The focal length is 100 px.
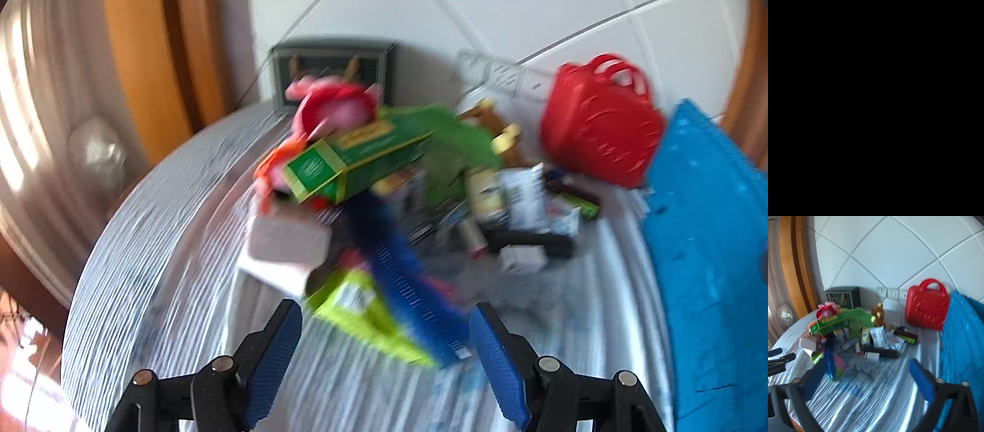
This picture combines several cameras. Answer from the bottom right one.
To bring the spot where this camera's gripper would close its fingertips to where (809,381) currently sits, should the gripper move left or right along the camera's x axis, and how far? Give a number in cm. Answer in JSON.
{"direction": "left", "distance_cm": 4.7}

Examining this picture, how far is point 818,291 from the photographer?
2.834 feet

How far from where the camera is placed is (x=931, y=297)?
1.508ft

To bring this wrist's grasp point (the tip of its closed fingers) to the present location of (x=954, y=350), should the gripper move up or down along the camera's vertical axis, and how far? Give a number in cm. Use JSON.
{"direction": "down", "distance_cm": 2.8}

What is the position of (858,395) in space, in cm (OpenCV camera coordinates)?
(-5.8, 25.3, 29.6)

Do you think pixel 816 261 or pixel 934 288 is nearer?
pixel 934 288

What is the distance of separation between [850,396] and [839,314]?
0.375 meters

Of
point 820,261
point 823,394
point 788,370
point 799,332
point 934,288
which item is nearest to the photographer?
point 823,394

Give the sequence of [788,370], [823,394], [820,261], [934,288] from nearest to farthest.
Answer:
[823,394] → [788,370] → [934,288] → [820,261]

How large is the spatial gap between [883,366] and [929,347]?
25.8 cm

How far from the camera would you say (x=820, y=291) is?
866 mm

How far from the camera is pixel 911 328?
0.586 m

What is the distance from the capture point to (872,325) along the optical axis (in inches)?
19.59

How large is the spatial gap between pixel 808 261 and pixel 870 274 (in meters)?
0.604

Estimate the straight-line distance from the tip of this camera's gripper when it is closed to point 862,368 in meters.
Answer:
0.302

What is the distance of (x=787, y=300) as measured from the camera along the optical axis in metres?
1.150

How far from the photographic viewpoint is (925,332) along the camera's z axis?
554 mm

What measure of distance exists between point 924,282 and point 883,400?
0.591 meters

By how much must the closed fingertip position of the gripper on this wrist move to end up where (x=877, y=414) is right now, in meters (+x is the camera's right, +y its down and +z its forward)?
(0.020, 0.251, 0.110)

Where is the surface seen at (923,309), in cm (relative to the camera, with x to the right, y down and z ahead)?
(25.4, -7.9, 50.9)

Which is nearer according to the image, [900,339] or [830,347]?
[830,347]

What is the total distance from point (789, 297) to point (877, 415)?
68.23 inches

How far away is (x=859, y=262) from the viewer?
24.50 inches

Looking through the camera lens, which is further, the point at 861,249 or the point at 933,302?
the point at 861,249

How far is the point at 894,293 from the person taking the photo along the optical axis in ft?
2.223

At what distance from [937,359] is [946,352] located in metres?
0.131

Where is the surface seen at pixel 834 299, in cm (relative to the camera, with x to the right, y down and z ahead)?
(-32.2, -19.1, 73.1)
